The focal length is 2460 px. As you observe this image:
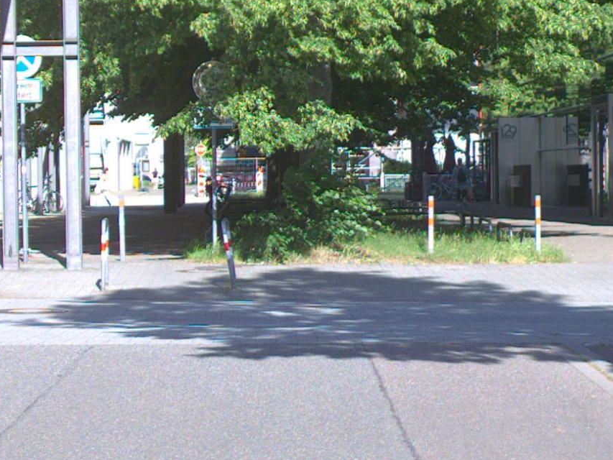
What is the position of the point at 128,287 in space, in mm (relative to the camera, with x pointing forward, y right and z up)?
(29434, -2132, -677)

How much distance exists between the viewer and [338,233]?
35315 millimetres

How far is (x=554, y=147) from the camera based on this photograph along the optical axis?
75.2m

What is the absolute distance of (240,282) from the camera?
98.0 ft

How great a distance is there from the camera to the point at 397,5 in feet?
103

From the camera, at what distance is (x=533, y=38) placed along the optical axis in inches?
1419

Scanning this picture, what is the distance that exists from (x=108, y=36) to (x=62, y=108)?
16.0 ft

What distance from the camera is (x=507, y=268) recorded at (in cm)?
3294

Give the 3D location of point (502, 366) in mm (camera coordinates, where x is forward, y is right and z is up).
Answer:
(16423, 1308, -905)

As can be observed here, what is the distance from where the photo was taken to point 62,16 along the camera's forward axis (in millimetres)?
37123

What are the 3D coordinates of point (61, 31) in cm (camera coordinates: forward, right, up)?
(3683, -367, 294)

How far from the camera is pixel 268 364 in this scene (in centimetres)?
1670

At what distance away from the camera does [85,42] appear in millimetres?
33186

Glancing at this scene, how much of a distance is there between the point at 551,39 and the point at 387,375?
67.7 ft
